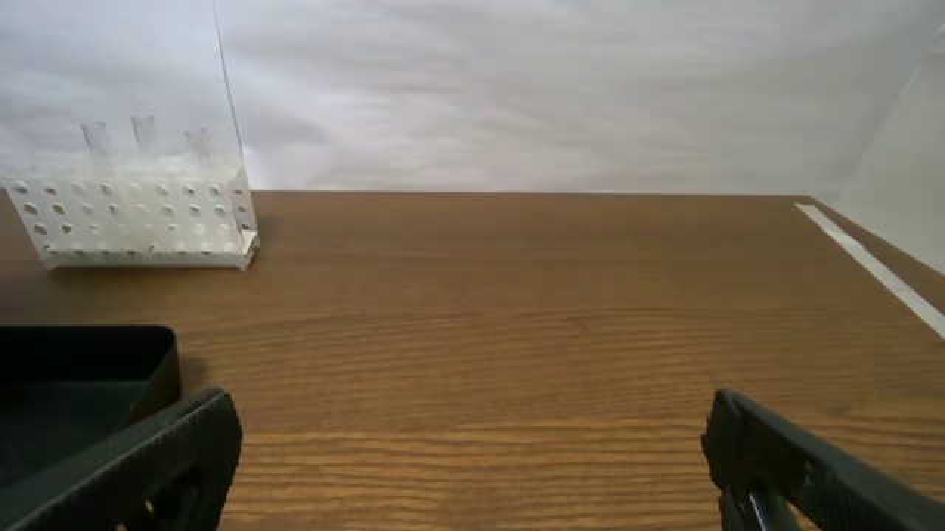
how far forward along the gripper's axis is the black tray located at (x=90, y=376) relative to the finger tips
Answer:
14.4 cm.
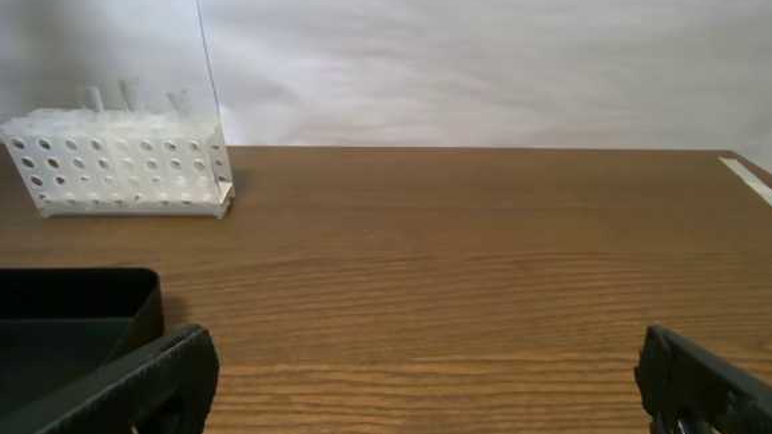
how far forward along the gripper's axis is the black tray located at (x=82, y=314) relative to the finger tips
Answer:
14.4 cm.
